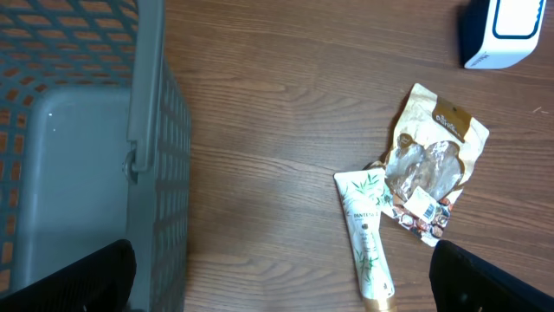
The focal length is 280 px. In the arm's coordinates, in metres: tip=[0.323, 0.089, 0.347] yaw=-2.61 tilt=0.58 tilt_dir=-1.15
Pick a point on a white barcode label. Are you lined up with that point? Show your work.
White barcode label: pixel (421, 204)
Where the gripper would land: (261, 204)
Offset right in the image: about 0.248 m
Offset up in the image: about 0.003 m
Image right, in the arm's axes = (cos(yaw), sin(yaw)) = (cos(-2.61), sin(-2.61)) = (-0.862, -0.507)
Image up, in the arm's axes = (-sin(yaw), cos(yaw)) = (0.507, -0.862)
Move = offset right * image right + offset up * image up = 0.248 * (-0.862, -0.507) + 0.003 * (0.507, -0.862) = (-0.212, -0.128) m
Goal = tip + move = (0.323, 0.089) + (-0.212, -0.128) = (0.111, -0.039) m
Distance to move = sqrt((-0.212)^2 + (-0.128)^2) = 0.248 m
Lined up (within 0.02 m)? 0.248 >= 0.02, so no
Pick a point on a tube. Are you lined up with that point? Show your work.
Tube: pixel (364, 191)
Where the gripper would land: (261, 204)
Offset right in the image: about 0.157 m
Offset up in the image: about 0.021 m
Image right, in the arm's axes = (cos(yaw), sin(yaw)) = (cos(-2.61), sin(-2.61)) = (-0.862, -0.507)
Image up, in the arm's axes = (-sin(yaw), cos(yaw)) = (0.507, -0.862)
Move = offset right * image right + offset up * image up = 0.157 * (-0.862, -0.507) + 0.021 * (0.507, -0.862) = (-0.125, -0.098) m
Goal = tip + move = (0.323, 0.089) + (-0.125, -0.098) = (0.198, -0.009) m
Distance to move = sqrt((-0.125)^2 + (-0.098)^2) = 0.159 m
Lined up (within 0.02 m)? 0.159 >= 0.02, so no
